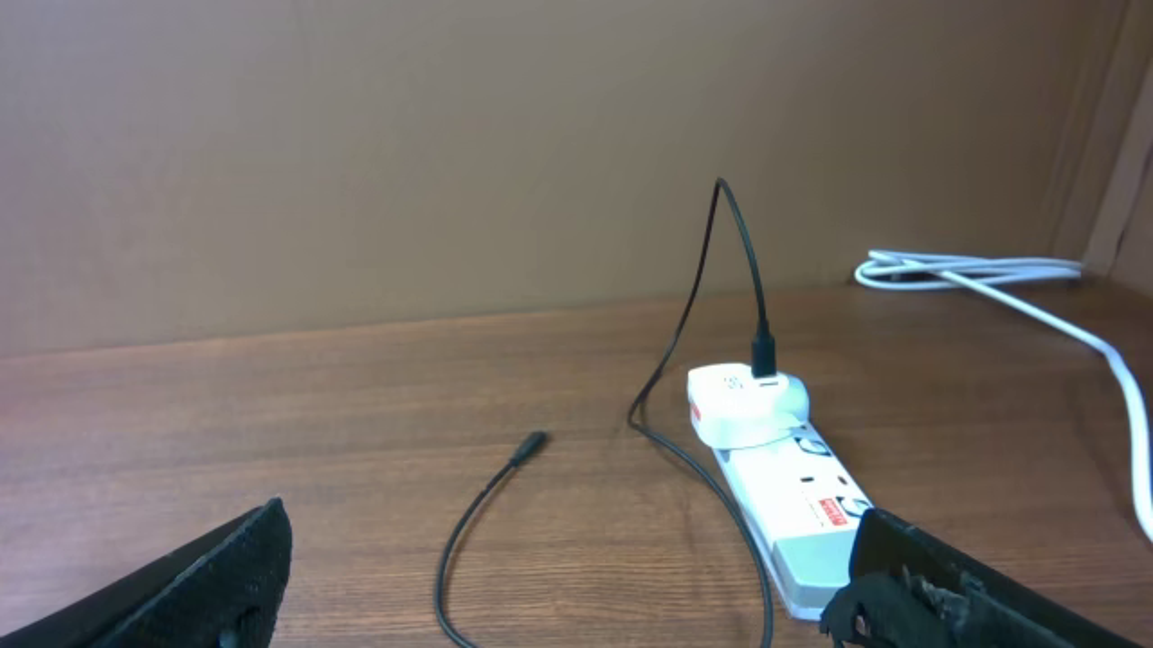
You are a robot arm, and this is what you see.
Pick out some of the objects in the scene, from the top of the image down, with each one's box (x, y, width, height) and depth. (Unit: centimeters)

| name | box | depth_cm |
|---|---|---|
| white power cord | [854, 250, 299, 292] | 59.4 |
| white power strip | [688, 364, 184, 257] | 30.2 |

